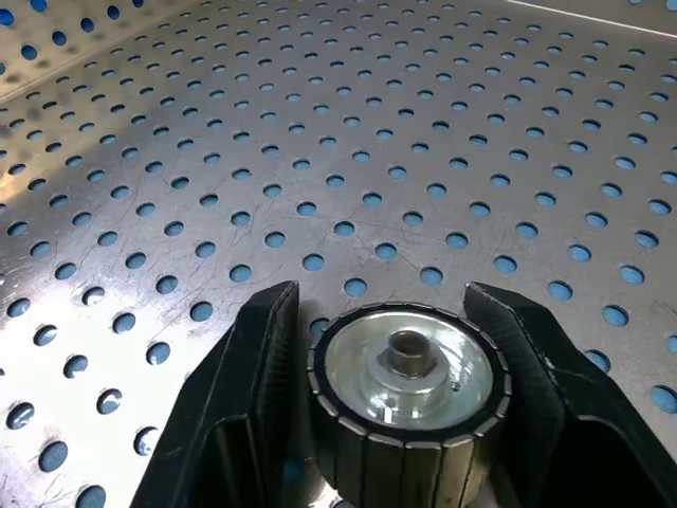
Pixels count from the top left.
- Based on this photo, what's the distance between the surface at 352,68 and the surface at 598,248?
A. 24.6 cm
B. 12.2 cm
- B
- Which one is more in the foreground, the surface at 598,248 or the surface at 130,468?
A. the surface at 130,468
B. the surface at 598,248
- A
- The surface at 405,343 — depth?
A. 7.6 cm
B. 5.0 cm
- A
